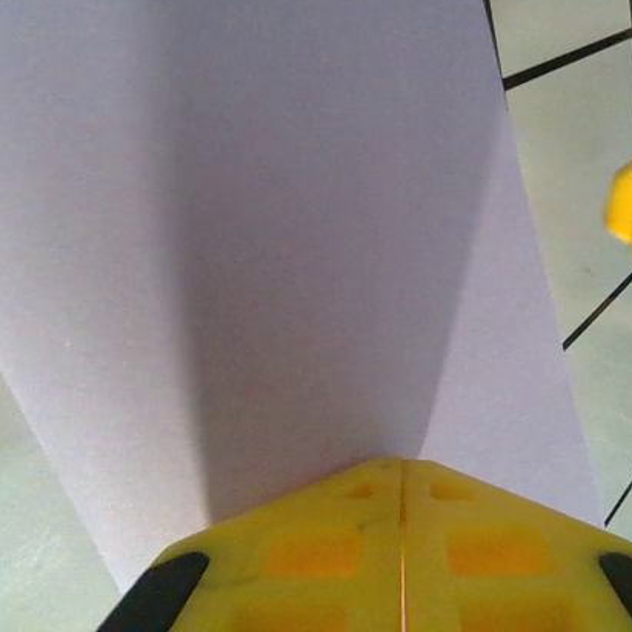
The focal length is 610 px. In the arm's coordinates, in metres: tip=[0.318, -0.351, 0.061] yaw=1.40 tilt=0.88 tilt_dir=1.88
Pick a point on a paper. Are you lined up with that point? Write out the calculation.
Paper: pixel (242, 188)
Going straight down, the gripper lands at: (231, 416)
Gap right in the image ≈ 0.003 m
Gap up in the image ≈ 0.047 m
Image right, in the arm's axes = (cos(yaw), sin(yaw)) = (cos(1.40), sin(1.40)) = (0.170, 0.985)
Image up, in the arm's axes = (-sin(yaw), cos(yaw)) = (-0.985, 0.170)
Move = gap right × image right + gap up × image up = 0.003 × (0.170, 0.985) + 0.047 × (-0.985, 0.170) = (-0.046, 0.011) m
New position = tip + move = (0.318, -0.351) + (-0.046, 0.011) = (0.272, -0.340) m
Length of the move = √((-0.046)² + 0.011²) = 0.047 m
Lined up (within 0.02 m)? 0.047 ≥ 0.02, so no
